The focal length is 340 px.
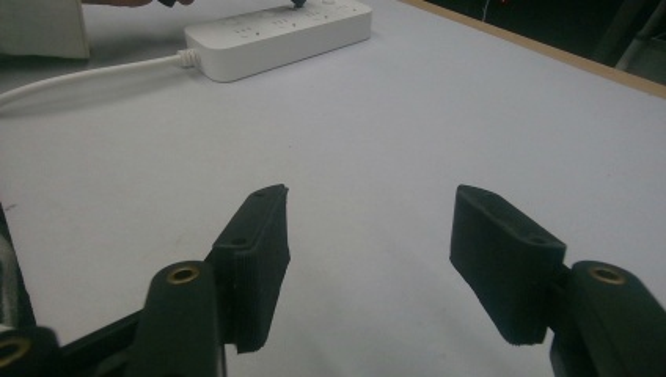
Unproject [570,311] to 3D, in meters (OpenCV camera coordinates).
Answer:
(0.044, 0.023, 0.063)

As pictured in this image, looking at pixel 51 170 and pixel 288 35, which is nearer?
pixel 51 170

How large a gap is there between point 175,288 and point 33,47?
364 millimetres

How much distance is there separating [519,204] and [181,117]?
250 millimetres

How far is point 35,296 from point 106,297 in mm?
31

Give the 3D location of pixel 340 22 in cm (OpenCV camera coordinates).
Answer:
(0.8, -17.4, 35.8)

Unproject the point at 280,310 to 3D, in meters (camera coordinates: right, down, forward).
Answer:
(-0.024, 0.057, 0.159)

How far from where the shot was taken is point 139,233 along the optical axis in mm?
185

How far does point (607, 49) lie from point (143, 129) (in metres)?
1.690

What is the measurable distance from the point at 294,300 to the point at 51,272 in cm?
12.0

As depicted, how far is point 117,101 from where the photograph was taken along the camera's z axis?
27.6 cm

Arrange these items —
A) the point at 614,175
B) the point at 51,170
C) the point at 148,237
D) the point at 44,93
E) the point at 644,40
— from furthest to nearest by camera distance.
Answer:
the point at 644,40, the point at 44,93, the point at 614,175, the point at 51,170, the point at 148,237

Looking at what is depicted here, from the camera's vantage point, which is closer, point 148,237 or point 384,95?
point 148,237

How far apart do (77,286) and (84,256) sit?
17mm

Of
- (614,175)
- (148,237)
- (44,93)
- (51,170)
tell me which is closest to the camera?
(148,237)

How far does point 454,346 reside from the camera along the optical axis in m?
0.151

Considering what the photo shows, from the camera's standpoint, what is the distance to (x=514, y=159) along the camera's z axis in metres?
0.252

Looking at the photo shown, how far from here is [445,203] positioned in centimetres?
21.5

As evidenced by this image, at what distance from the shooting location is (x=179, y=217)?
19.5cm

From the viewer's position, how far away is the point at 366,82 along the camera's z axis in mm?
323

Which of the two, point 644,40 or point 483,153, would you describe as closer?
point 483,153

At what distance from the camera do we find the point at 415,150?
25.2cm

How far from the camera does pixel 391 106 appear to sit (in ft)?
0.969
